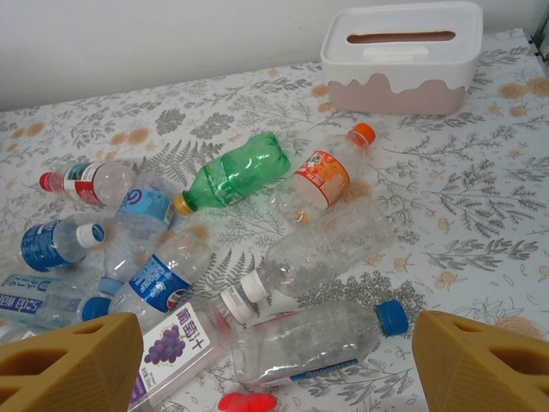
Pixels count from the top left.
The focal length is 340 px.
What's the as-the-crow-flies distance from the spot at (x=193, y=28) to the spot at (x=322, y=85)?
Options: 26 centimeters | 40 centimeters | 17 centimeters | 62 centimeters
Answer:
26 centimeters
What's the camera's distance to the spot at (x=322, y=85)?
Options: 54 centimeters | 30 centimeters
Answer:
54 centimeters
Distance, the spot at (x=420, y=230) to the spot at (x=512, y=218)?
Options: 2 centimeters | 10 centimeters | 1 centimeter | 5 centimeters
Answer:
10 centimeters
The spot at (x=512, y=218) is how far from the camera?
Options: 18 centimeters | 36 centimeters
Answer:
36 centimeters
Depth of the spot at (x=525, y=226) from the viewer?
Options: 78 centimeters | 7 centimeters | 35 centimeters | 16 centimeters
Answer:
35 centimeters
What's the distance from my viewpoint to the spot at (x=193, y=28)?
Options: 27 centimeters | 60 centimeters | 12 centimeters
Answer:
60 centimeters
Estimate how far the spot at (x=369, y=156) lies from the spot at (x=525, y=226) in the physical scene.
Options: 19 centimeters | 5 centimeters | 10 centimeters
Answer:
19 centimeters
